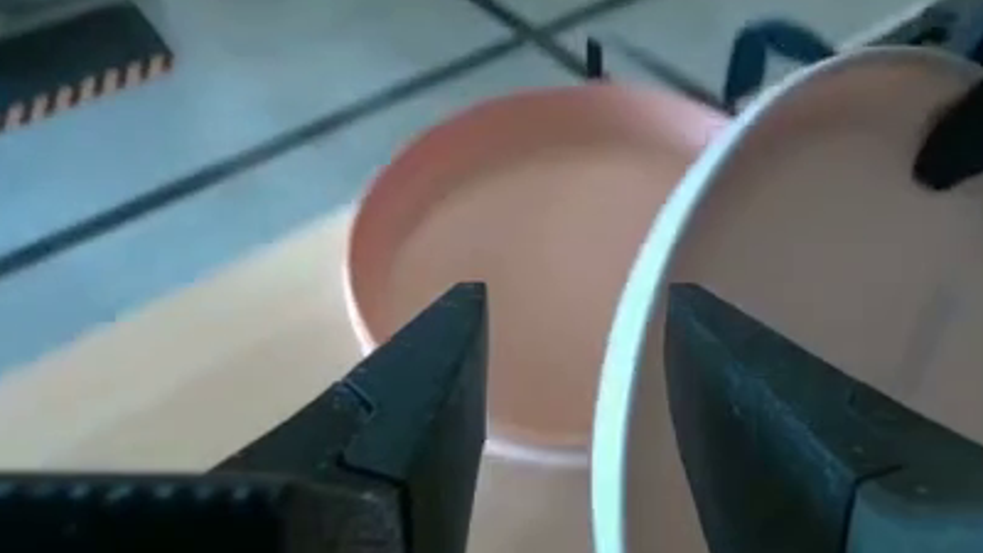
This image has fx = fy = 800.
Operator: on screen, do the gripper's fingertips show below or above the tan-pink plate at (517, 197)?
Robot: below
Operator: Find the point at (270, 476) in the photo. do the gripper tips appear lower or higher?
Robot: higher
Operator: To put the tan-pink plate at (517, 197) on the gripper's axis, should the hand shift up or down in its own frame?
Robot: down
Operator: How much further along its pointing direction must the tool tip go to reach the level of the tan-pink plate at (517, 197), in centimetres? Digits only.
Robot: 24.6
